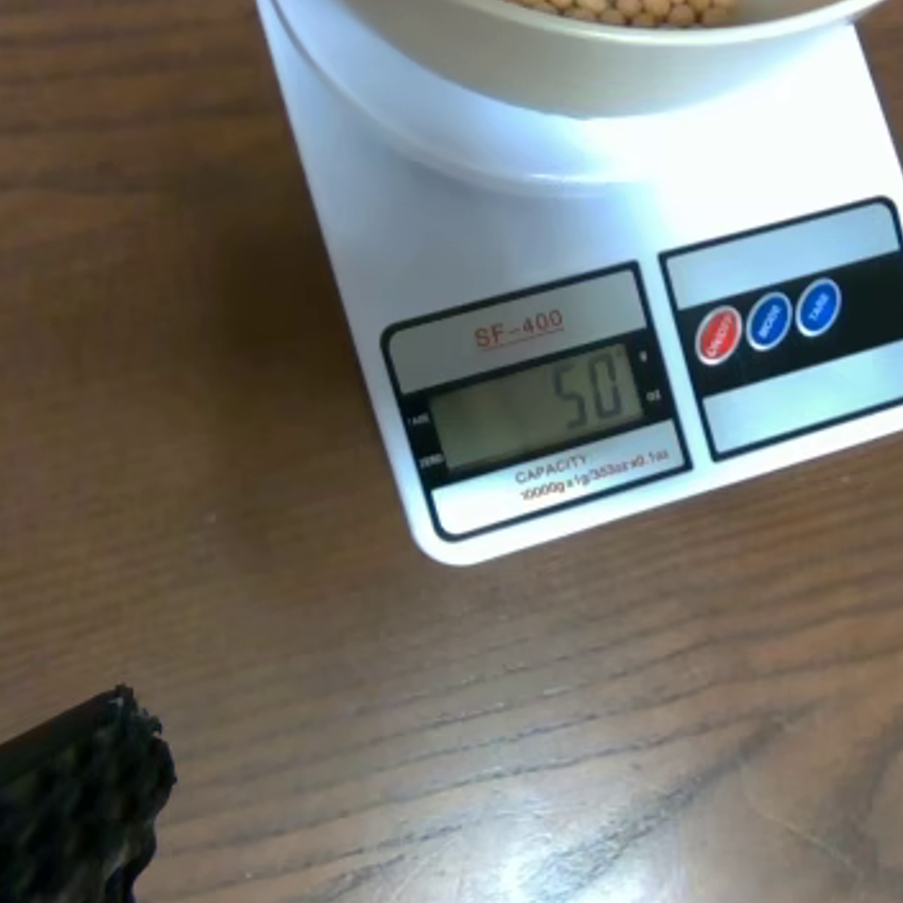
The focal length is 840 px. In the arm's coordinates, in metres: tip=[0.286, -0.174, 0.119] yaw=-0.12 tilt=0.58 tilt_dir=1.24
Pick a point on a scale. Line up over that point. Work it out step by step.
Scale: at (637, 288)
Going straight down, the gripper lands at: (478, 643)
Offset right in the image ≈ 0.037 m
Offset up in the image ≈ 0.090 m
Image right, in the arm's axes = (cos(yaw), sin(yaw)) = (cos(-0.12), sin(-0.12)) = (0.993, -0.120)
Image up, in the arm's axes = (-sin(yaw), cos(yaw)) = (0.120, 0.993)
Move = offset right × image right + offset up × image up = 0.037 × (0.993, -0.120) + 0.090 × (0.120, 0.993) = (0.048, 0.085) m
New position = tip + move = (0.286, -0.174) + (0.048, 0.085) = (0.334, -0.089) m
Length of the move = √(0.048² + 0.085²) = 0.098 m
Lined up before moving (within 0.02 m)? 0.098 ≥ 0.02, so no
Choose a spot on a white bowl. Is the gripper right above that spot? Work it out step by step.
White bowl: at (552, 62)
Going straight down, the gripper lands at: (478, 643)
Offset right in the image ≈ 0.005 m
Offset up in the image ≈ 0.105 m
Image right, in the arm's axes = (cos(yaw), sin(yaw)) = (cos(-0.12), sin(-0.12)) = (0.993, -0.120)
Image up, in the arm's axes = (-sin(yaw), cos(yaw)) = (0.120, 0.993)
Move = offset right × image right + offset up × image up = 0.005 × (0.993, -0.120) + 0.105 × (0.120, 0.993) = (0.018, 0.104) m
New position = tip + move = (0.286, -0.174) + (0.018, 0.104) = (0.304, -0.070) m
Length of the move = √(0.018² + 0.104²) = 0.106 m
Lined up (within 0.02 m)? 0.106 ≥ 0.02, so no
